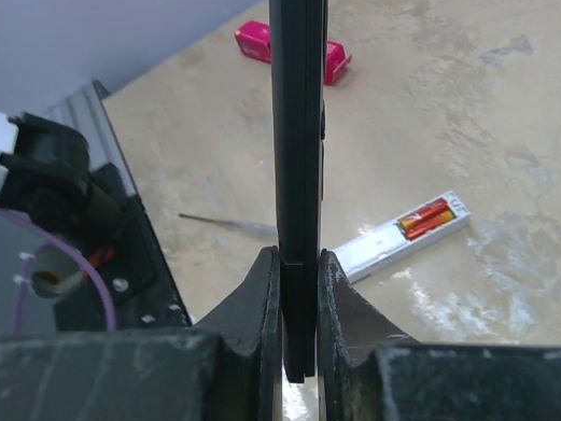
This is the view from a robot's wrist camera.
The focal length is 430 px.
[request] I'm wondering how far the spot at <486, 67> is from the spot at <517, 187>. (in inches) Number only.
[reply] 6.3
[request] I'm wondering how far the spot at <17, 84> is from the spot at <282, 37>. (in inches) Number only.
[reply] 26.6
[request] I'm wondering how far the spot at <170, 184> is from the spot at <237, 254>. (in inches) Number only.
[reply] 5.6
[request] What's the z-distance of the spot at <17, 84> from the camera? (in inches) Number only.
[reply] 24.8
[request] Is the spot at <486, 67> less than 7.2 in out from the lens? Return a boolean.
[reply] false
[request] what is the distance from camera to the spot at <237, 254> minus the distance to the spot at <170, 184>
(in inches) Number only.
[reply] -3.2
